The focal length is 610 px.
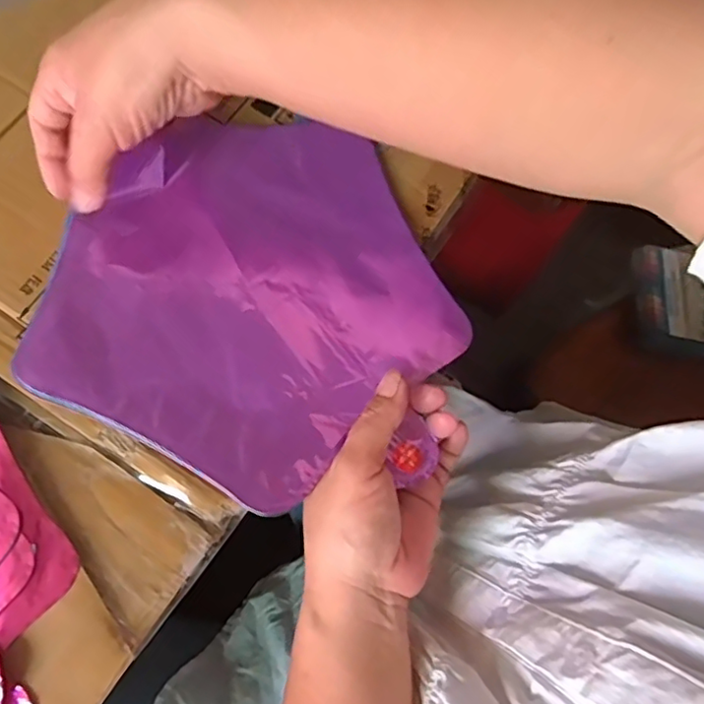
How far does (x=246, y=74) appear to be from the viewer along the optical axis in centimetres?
26.6

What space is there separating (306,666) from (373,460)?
0.331 ft

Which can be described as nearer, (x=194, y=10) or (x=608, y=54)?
(x=608, y=54)

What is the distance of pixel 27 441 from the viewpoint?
0.294 m

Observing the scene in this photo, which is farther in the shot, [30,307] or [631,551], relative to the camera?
[30,307]

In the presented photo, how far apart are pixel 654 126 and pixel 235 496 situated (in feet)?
0.751

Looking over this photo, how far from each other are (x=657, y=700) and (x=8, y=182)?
15.44 inches

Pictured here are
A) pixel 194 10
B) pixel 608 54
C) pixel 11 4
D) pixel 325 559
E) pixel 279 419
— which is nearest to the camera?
pixel 608 54

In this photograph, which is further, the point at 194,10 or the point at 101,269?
the point at 101,269

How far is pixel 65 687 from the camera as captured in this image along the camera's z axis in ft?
0.835

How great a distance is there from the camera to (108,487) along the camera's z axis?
29.6cm

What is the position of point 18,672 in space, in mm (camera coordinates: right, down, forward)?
(-155, 148, 252)

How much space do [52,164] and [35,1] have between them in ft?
0.488

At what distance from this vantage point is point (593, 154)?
24.8 centimetres

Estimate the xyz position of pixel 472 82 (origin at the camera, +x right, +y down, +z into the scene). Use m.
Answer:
(0.041, -0.097, 0.237)

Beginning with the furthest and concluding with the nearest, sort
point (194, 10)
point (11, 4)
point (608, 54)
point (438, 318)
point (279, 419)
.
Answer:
point (11, 4) → point (438, 318) → point (279, 419) → point (194, 10) → point (608, 54)

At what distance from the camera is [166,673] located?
50.2 centimetres

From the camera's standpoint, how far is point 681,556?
0.233m

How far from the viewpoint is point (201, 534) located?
29.8 centimetres

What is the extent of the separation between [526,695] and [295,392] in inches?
6.90

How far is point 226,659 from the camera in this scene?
0.461 metres

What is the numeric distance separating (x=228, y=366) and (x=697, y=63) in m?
0.231

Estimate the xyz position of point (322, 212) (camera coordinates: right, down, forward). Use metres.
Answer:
(-0.021, -0.083, 0.375)
